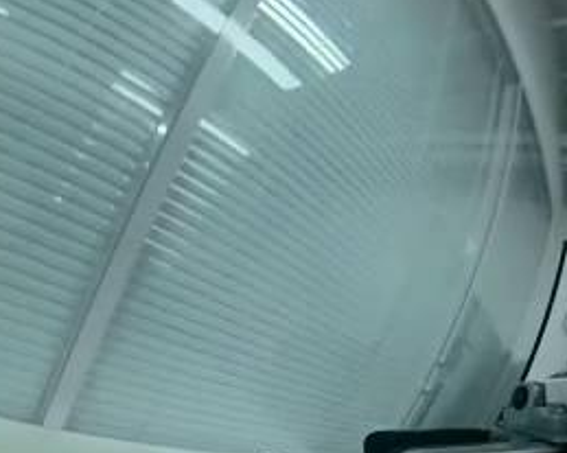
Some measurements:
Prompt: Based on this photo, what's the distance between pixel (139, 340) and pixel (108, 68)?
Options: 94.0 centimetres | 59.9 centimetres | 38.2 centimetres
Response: 38.2 centimetres

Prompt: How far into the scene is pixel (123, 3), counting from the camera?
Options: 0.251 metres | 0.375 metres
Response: 0.375 metres

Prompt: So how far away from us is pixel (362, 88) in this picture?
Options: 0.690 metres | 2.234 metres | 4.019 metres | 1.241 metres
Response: 0.690 metres

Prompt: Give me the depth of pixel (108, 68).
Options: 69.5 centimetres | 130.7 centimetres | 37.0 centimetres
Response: 37.0 centimetres

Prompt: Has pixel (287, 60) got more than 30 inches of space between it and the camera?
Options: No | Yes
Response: No

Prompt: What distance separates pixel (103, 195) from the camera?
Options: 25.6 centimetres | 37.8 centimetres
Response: 37.8 centimetres

